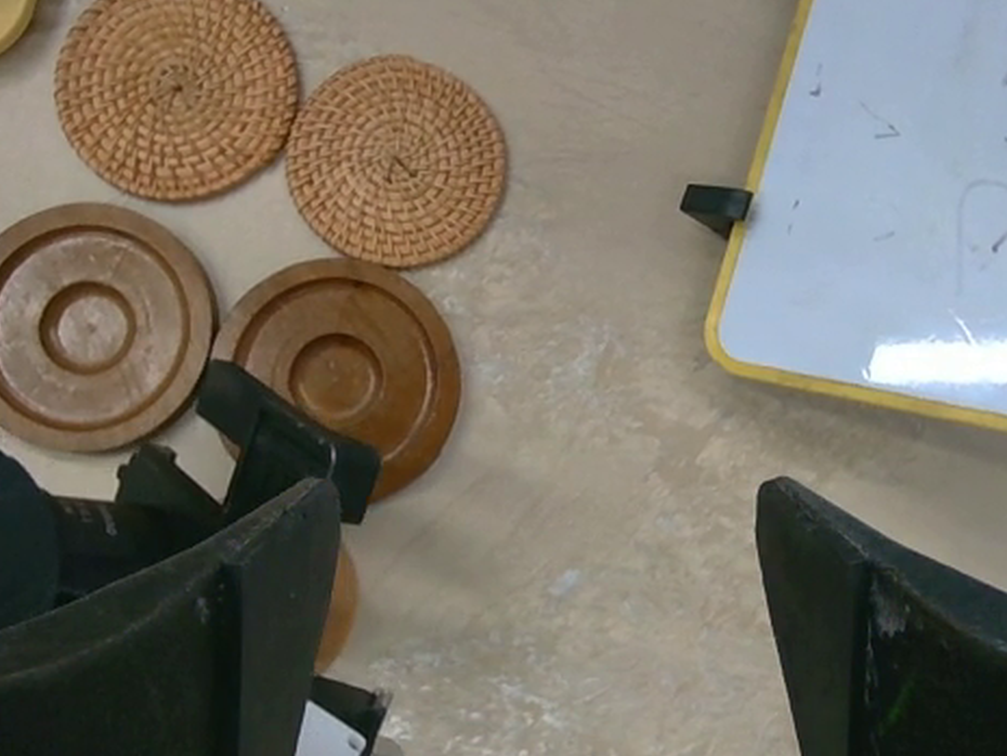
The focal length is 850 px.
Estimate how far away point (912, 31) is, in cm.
35.6
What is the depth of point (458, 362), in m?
0.38
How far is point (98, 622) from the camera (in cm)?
8.5
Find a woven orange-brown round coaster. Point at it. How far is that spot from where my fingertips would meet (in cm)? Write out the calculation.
Where the fingertips would meet: at (547, 494), depth ≈ 15.0 cm
Woven orange-brown round coaster: at (176, 83), depth ≈ 38.3 cm
Ahead = object depth − fingertip depth = 38.3 − 15.0 = 23.3 cm
Right of the fingertips ≈ -17.0 cm
Down from the fingertips ≈ -16.1 cm
Total distance = √(ahead² + right² + down²) = √(23.3² + (-17.0)² + (-16.1)²) = 33.0 cm
